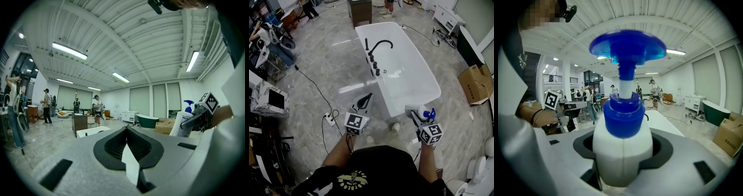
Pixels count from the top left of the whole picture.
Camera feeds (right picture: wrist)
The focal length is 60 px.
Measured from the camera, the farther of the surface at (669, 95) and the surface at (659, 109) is the surface at (669, 95).
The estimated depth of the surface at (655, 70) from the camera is 13.5ft.
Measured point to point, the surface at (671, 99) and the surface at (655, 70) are 8.6ft apart.
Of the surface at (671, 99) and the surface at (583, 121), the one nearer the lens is the surface at (583, 121).
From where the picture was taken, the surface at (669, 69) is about 11.1ft away.
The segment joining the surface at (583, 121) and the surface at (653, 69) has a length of 18.9ft.
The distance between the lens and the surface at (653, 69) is 13.5ft.
